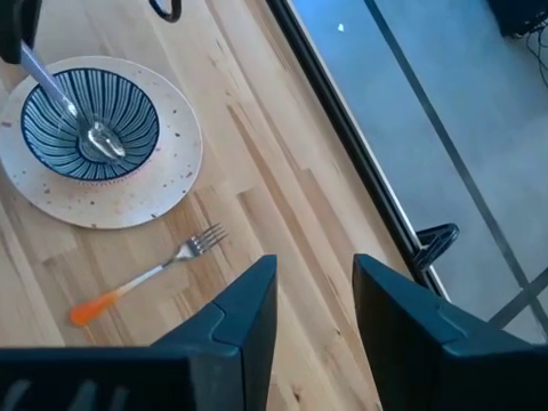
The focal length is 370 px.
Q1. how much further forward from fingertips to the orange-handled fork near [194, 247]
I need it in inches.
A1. around 11.2 inches

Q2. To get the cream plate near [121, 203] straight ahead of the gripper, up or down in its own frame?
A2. down

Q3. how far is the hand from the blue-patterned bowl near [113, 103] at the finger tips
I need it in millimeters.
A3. around 368 millimeters

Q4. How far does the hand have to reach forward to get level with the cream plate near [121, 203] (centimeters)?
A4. around 28.2 centimeters

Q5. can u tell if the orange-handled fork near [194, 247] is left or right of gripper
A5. left

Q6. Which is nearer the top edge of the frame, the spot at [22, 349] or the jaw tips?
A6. the jaw tips

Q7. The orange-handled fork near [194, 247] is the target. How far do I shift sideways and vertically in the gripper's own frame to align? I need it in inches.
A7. left: 4.5 inches and down: 5.4 inches

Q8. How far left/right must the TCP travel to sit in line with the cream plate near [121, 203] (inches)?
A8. left: 7.4 inches

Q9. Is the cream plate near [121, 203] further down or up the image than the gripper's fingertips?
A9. up

